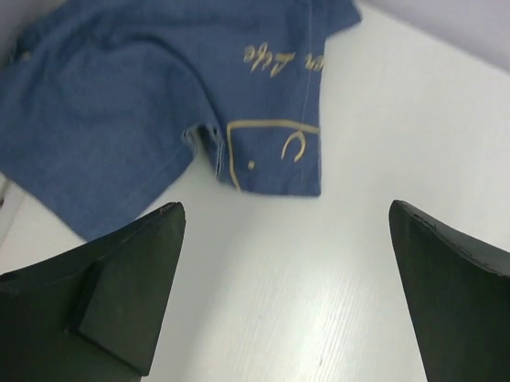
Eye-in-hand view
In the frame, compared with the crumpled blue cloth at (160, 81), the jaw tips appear lower.
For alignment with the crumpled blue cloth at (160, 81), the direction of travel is left.
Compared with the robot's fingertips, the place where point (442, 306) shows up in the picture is lower.
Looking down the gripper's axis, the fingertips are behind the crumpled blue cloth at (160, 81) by 9.1 inches.
